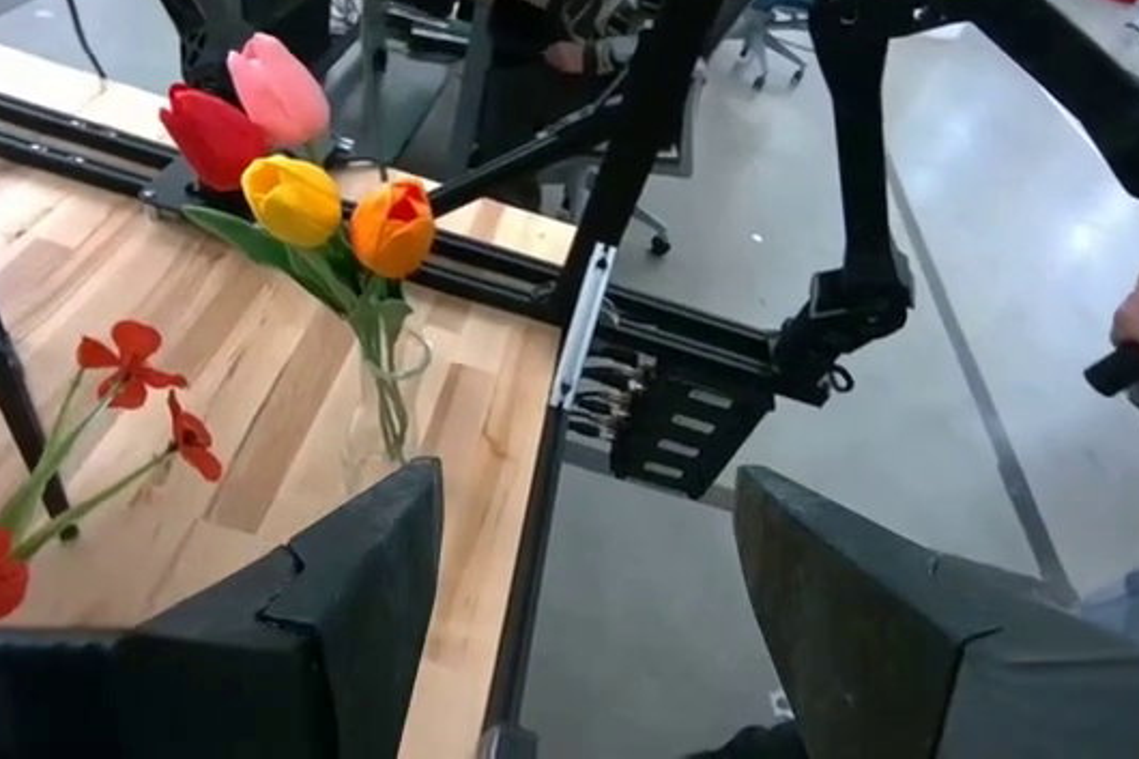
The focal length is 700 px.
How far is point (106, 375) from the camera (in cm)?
24.8
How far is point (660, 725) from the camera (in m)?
1.368
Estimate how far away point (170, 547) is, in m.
0.464
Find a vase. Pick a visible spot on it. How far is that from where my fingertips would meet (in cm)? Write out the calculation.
Where the fingertips would meet: at (599, 499), depth ≈ 11.0 cm
Vase: at (385, 433), depth ≈ 51.0 cm
Ahead = object depth - fingertip depth = 51.0 - 11.0 = 40.0 cm
Right of the fingertips ≈ -12.0 cm
Down from the fingertips ≈ 2.1 cm
Distance = √(ahead² + right² + down²) = √(40.0² + (-12.0)² + 2.1²) = 41.8 cm
